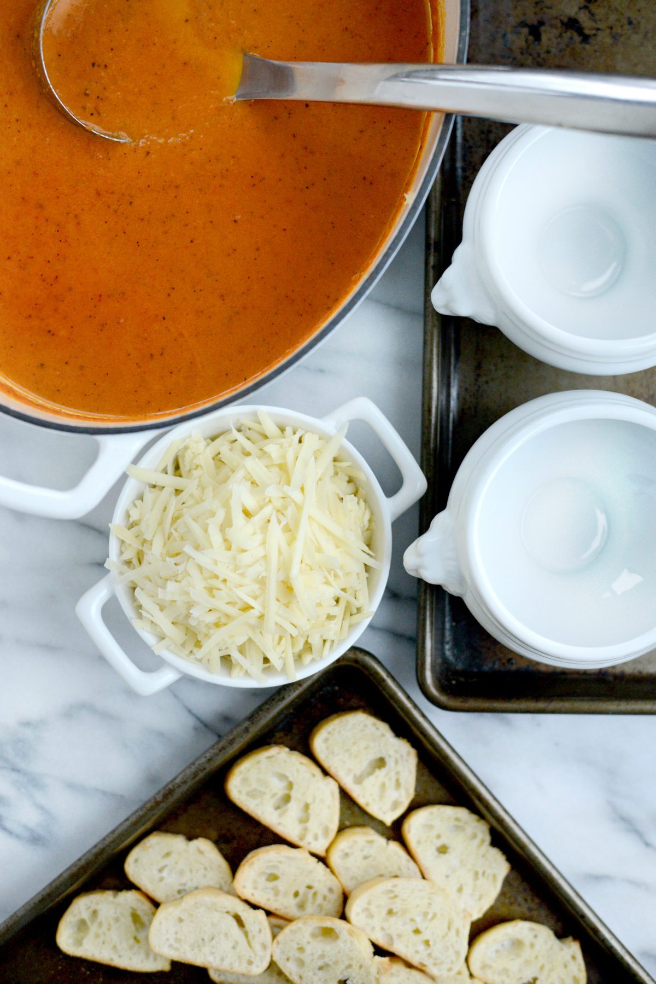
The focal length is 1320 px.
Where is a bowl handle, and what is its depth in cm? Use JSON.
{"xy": [392, 447], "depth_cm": 56.3}
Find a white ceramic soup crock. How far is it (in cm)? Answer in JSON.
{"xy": [211, 429], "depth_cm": 58.2}
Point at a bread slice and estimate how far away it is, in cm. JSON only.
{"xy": [412, 922], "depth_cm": 61.2}
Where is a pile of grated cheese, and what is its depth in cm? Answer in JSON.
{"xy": [248, 548], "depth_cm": 54.8}
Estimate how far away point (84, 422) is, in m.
0.514
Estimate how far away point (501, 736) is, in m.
0.627
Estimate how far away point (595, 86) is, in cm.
37.9
